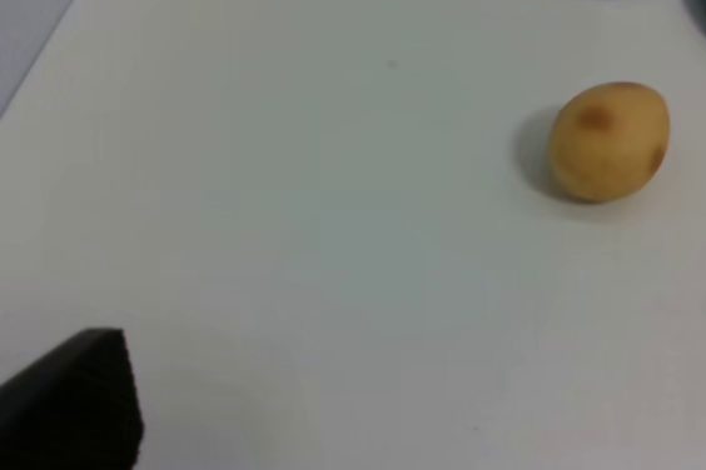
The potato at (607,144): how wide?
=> around 5.8 centimeters
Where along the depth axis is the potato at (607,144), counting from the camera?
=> around 37.3 centimeters
